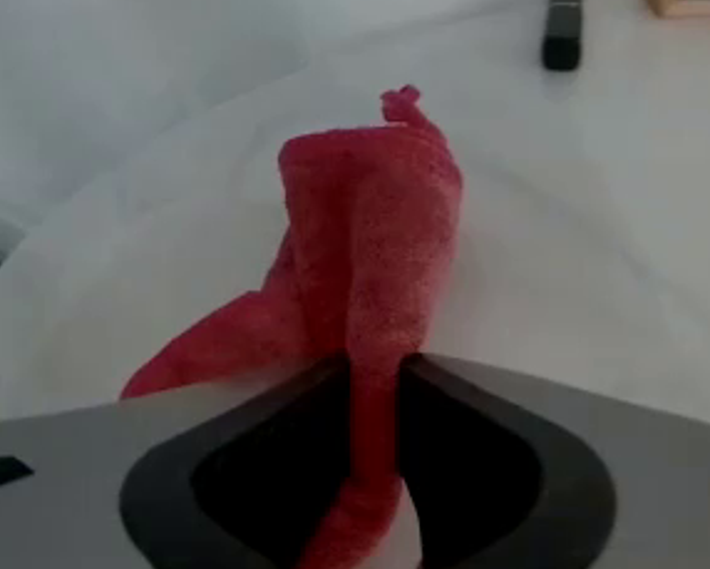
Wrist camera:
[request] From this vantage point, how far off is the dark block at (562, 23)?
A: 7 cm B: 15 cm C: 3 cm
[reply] B: 15 cm
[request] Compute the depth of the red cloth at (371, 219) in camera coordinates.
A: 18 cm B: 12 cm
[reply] B: 12 cm
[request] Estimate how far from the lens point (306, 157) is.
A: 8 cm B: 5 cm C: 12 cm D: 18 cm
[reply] C: 12 cm
